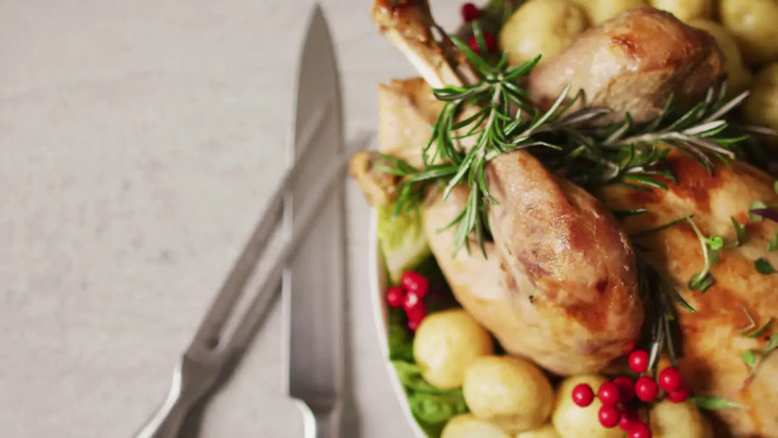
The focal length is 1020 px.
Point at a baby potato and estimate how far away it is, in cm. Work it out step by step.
Pixel: (508, 393)
Endpoints: (464, 375), (550, 409)
Span in the image = sqrt((550 - 464)^2 + (409 - 375)^2) = 92 px
Actual span: about 4.2 cm
Depth = focal length * actual span / span in the image = 1020 * 4.2 / 92 = 46.6 cm
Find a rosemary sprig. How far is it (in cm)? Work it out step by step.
Pixel: (563, 141)
Endpoints: (394, 163), (746, 138)
Span in the image = sqrt((746 - 394)^2 + (163 - 138)^2) = 353 px
Actual span: about 15.7 cm
Depth = focal length * actual span / span in the image = 1020 * 15.7 / 353 = 45.4 cm
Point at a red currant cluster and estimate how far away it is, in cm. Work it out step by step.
Pixel: (410, 297)
Endpoints: (408, 271), (413, 330)
Span in the image = sqrt((413 - 408)^2 + (330 - 271)^2) = 59 px
Actual span: about 2.9 cm
Depth = focal length * actual span / span in the image = 1020 * 2.9 / 59 = 50.1 cm
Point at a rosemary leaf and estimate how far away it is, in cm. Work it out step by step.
Pixel: (713, 403)
Endpoints: (689, 399), (741, 405)
Span in the image = sqrt((741 - 689)^2 + (405 - 399)^2) = 52 px
Actual span: about 2.3 cm
Depth = focal length * actual span / span in the image = 1020 * 2.3 / 52 = 45.1 cm
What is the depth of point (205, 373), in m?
0.524
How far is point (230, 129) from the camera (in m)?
0.614
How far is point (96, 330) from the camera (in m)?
0.567
